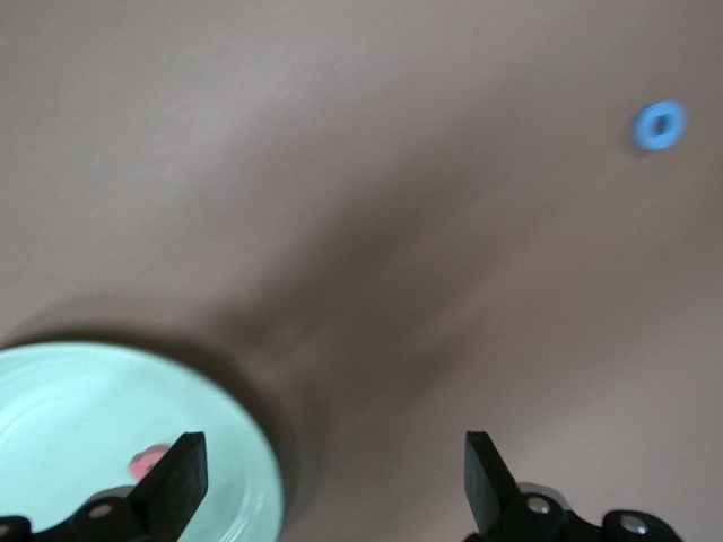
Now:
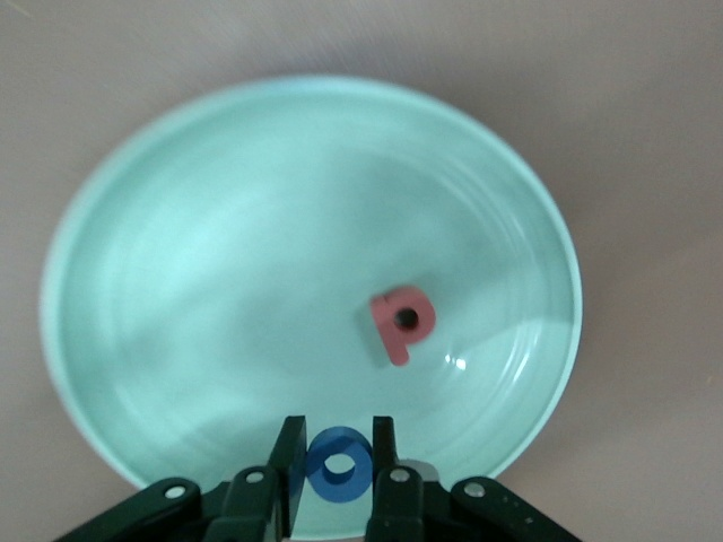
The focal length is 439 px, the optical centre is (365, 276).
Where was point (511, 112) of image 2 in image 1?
[205, 328]
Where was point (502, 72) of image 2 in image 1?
[190, 306]
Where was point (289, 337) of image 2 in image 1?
[77, 495]
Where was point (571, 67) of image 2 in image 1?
[239, 295]
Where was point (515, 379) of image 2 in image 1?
[254, 506]
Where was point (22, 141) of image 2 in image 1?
out of view
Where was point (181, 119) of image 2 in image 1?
out of view
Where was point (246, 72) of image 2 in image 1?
[9, 331]
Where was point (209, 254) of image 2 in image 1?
out of view
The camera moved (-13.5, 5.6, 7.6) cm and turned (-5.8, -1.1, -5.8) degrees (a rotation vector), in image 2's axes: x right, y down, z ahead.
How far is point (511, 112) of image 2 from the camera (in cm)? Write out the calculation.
Match in image 1: (205, 328)
Lens distortion: small
Corrected for the turn = (205, 328) rotated by (5.8, 1.1, 5.8) degrees = (213, 267)
Parallax in x = 213 - 511 = -298 px
Pixels from centre = 213 - 365 = -152 px
Depth = (focal length × move right - pixels from centre × move ahead) / parallax = (439 × (-13.5) - (-152) × 7.6) / (-298) = (-5926.5 - (-1155.2)) / (-298) = -4771.3 / (-298) = 16.0 cm
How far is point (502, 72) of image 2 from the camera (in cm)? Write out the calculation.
Match in image 1: (190, 306)
Lens distortion: small
Corrected for the turn = (190, 306) rotated by (5.8, 1.1, 5.8) degrees = (200, 244)
Parallax in x = 200 - 502 = -302 px
Pixels from centre = 200 - 365 = -165 px
Depth = (focal length × move right - pixels from centre × move ahead) / parallax = (439 × (-13.5) - (-165) × 7.6) / (-302) = (-5926.5 - (-1254)) / (-302) = -4672.5 / (-302) = 15.5 cm
